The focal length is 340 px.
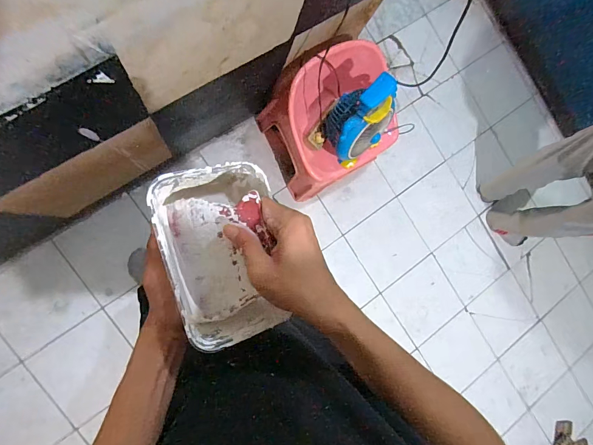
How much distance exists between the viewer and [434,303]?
4.713 ft

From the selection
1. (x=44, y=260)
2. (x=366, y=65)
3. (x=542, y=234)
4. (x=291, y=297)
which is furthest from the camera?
(x=542, y=234)

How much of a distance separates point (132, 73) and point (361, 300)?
112.6 cm

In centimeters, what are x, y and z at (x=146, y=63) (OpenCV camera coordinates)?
(-25.6, -27.0, 58.0)

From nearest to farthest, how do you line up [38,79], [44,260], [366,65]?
[38,79]
[366,65]
[44,260]

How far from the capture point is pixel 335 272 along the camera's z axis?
1.38 m

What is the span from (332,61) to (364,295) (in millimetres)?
881

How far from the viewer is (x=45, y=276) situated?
1.15 m

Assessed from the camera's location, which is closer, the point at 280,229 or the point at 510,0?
the point at 280,229

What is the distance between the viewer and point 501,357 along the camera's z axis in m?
1.52

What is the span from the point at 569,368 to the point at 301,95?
5.561ft

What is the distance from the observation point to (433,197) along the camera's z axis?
1.44m

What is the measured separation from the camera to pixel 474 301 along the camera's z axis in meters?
1.48

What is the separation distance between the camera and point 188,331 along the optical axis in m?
0.31

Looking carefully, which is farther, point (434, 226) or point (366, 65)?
point (434, 226)

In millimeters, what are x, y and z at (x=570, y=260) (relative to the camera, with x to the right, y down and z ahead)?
(1257, 174, 1561)

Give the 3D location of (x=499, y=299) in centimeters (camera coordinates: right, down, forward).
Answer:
(89.2, 33.8, 149.9)

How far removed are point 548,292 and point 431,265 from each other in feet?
1.91

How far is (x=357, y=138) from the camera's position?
960mm

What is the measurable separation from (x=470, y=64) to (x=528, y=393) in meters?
1.46

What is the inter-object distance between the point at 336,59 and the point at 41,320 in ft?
4.09

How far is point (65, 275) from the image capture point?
119.5 cm

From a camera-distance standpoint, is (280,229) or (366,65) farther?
(366,65)
